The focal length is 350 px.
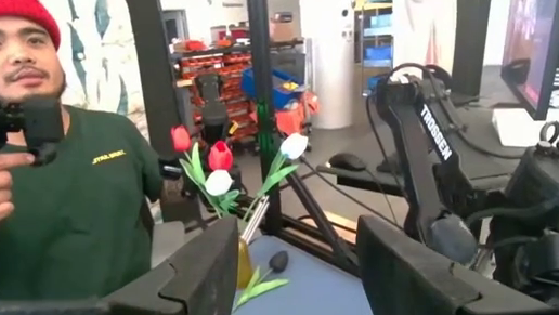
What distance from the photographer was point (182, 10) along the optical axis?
4152 mm

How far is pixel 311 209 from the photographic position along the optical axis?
742 millimetres

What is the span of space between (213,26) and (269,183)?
414.0cm

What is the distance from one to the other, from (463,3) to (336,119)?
211.7 cm

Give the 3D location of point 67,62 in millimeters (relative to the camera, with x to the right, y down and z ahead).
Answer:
(-1093, -491, 1762)

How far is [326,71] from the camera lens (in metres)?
4.301

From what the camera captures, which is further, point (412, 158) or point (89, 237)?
point (89, 237)

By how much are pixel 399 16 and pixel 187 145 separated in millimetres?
3941

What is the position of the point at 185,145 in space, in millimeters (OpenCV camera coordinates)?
(-182, -22, 669)

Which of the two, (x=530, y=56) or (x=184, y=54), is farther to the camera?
(x=184, y=54)

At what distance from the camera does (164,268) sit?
68 mm

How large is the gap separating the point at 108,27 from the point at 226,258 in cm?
215.8

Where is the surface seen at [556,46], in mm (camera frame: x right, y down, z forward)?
(524, -211, 686)

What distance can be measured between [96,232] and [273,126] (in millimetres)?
429

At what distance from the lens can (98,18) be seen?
1.844 m

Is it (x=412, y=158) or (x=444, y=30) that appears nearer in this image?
(x=412, y=158)

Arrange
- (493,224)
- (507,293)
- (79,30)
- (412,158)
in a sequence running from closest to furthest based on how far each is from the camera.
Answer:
1. (507,293)
2. (493,224)
3. (412,158)
4. (79,30)

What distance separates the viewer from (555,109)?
109.4cm

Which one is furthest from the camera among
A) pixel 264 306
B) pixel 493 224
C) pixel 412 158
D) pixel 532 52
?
pixel 532 52

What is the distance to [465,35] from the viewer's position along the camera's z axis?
14.872ft

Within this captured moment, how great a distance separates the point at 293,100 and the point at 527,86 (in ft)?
9.355

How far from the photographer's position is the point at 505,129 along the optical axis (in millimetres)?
1021

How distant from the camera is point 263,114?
29.63 inches
